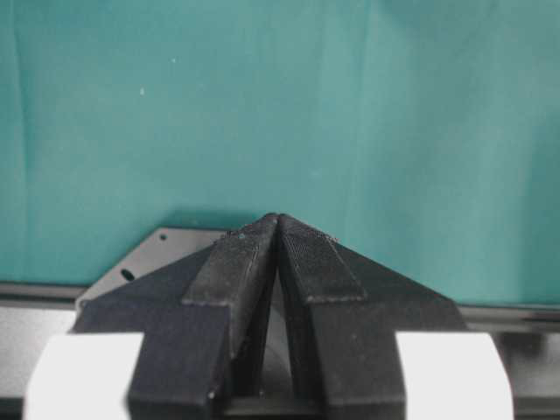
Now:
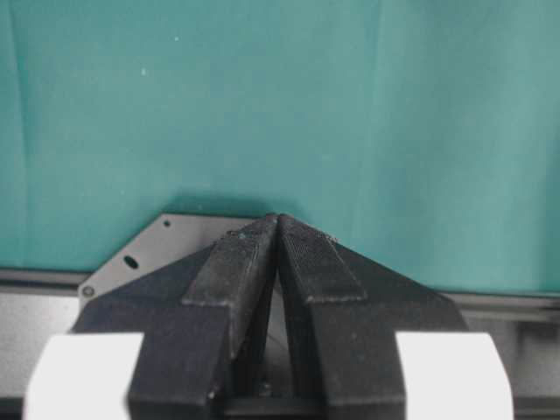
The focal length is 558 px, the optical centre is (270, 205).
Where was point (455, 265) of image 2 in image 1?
[442, 277]
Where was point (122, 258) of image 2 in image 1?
[119, 272]
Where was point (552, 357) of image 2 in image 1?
[539, 368]
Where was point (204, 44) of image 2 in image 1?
[199, 65]
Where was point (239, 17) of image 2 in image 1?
[233, 40]
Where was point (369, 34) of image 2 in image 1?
[356, 56]
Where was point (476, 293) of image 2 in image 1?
[463, 305]
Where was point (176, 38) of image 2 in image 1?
[173, 60]
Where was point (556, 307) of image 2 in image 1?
[539, 318]
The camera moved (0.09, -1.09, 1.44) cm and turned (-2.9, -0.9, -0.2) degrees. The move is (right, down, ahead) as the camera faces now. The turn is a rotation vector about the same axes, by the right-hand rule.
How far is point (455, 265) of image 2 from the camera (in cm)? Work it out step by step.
Match in image 1: (442, 277)
Lens distortion: small
Without the rotation = (442, 277) rotated by (2.9, 0.9, 0.2) degrees = (451, 249)
Shift in y = 249 - 265 = -16 px
Pixels from centre = 249 - 205 = 44 px
Depth = (focal length * move down - pixels from centre * move ahead) / shift = (558 * (-1.09) - 44 * 1.44) / (-16) = (-608.22 - 63.36) / (-16) = -671.58 / (-16) = 42.0 cm
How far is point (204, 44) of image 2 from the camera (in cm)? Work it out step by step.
Match in image 1: (199, 65)
Lens distortion: small
Without the rotation = (199, 65) rotated by (2.9, 0.9, 0.2) degrees = (207, 35)
Shift in y = 35 - 44 = -9 px, too small to triangulate
Estimated depth: about 37.1 cm
